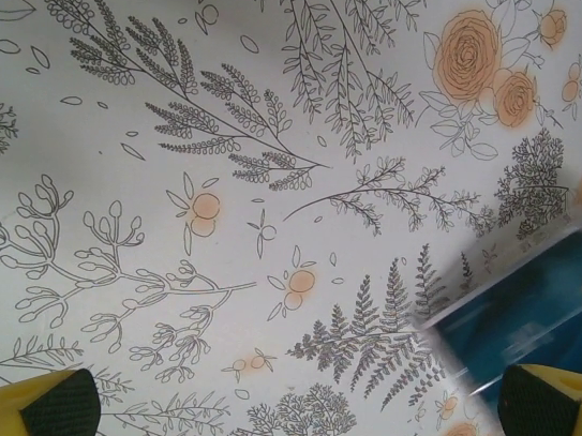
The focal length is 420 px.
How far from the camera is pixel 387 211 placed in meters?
0.200

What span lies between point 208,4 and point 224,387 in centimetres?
15.7

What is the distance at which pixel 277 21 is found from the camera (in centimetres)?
15.5

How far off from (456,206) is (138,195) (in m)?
0.157

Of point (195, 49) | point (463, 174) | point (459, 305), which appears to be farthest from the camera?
point (459, 305)

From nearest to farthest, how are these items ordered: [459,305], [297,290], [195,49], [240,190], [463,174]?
[195,49] < [240,190] < [297,290] < [463,174] < [459,305]

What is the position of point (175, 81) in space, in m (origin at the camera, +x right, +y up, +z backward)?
(-0.040, 0.047, -0.146)

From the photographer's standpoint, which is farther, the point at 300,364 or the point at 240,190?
the point at 300,364

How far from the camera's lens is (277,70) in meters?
0.159

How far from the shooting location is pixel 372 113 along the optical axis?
182mm

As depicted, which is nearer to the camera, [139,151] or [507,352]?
[139,151]

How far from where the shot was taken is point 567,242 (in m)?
0.240

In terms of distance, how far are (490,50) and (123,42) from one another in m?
0.163

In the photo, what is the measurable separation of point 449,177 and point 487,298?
0.076m

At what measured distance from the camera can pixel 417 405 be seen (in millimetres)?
252

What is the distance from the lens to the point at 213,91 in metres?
0.152

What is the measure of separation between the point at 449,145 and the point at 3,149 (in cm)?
18.4

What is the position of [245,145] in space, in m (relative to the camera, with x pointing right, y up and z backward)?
(-0.017, 0.028, -0.162)

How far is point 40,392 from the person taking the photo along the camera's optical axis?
76 mm

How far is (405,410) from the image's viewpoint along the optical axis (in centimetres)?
24.9

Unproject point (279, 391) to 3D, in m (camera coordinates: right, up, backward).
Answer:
(-0.006, -0.086, -0.203)

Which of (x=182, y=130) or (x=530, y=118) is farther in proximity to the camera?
(x=530, y=118)

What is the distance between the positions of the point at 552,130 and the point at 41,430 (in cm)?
26.5
